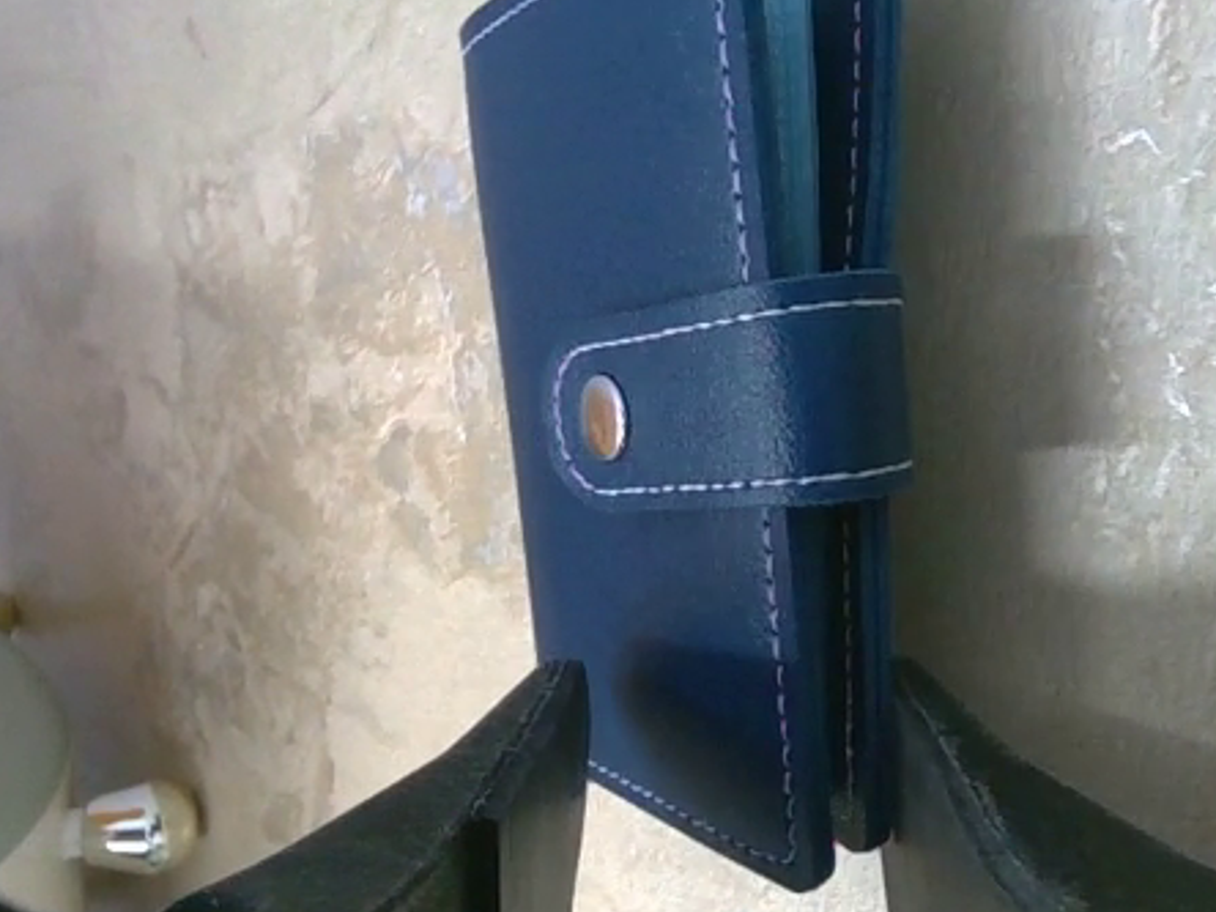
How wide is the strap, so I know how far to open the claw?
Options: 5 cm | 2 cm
2 cm
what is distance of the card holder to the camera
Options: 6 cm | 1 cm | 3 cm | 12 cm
12 cm
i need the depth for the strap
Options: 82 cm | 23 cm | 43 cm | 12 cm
12 cm
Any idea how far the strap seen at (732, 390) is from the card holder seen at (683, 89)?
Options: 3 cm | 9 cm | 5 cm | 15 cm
3 cm
